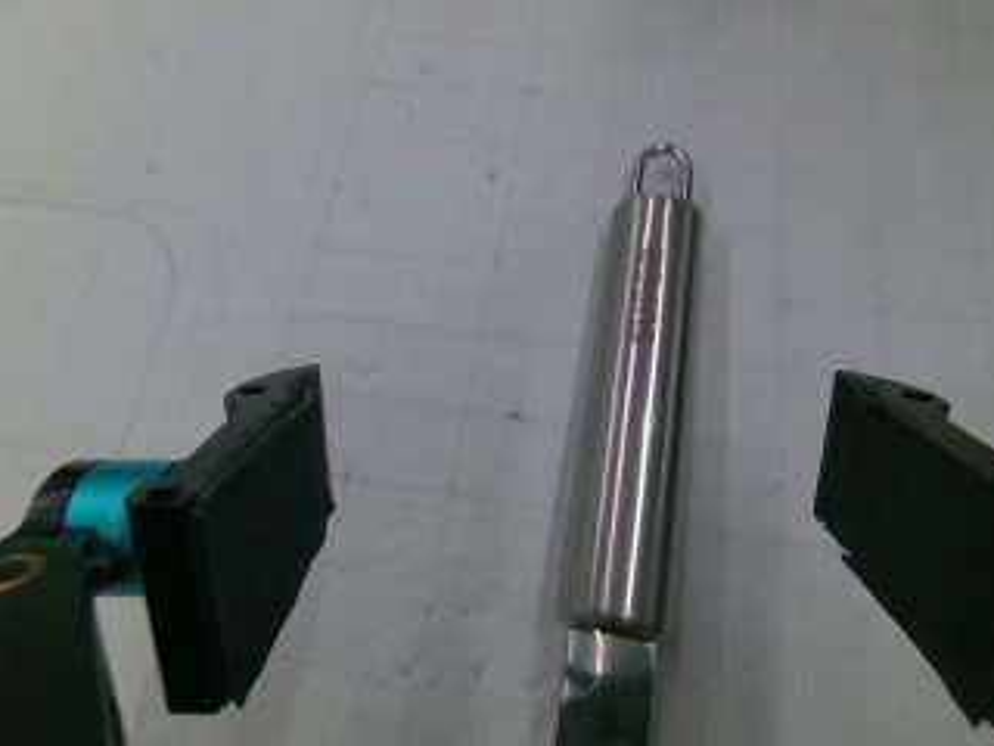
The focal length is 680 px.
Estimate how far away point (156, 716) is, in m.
0.13
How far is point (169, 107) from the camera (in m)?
0.20
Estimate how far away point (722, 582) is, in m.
0.14
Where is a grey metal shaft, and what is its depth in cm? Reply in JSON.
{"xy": [619, 548], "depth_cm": 12.8}
